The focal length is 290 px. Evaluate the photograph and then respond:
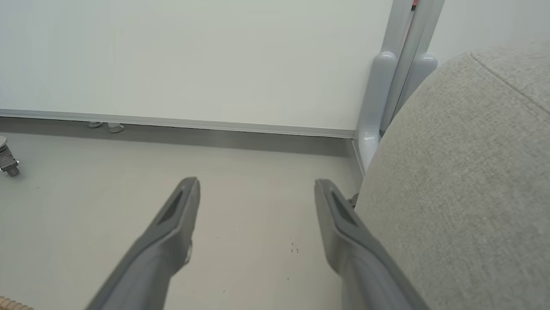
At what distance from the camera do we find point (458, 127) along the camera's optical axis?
0.19 metres

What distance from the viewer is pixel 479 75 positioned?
0.665 ft

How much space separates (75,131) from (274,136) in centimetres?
50.9

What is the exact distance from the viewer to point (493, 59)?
20.8cm

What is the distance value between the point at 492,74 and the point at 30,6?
2.250 feet

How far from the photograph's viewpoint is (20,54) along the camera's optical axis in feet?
1.73

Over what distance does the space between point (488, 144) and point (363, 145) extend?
402mm

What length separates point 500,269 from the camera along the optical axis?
0.12 meters

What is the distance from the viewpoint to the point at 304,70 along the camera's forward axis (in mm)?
537

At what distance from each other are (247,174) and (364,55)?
306 millimetres

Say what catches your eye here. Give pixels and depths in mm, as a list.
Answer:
- seat (505,186): 140 mm

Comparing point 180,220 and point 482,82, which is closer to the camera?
point 180,220

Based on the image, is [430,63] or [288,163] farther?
[288,163]

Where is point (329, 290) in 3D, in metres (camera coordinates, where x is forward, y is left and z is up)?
(0.400, -0.075, -0.187)

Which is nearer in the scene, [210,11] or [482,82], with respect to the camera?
[482,82]

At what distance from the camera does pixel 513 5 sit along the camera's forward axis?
1.519ft

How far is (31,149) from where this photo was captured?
620 millimetres

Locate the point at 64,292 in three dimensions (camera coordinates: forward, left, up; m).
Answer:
(0.366, 0.296, -0.193)
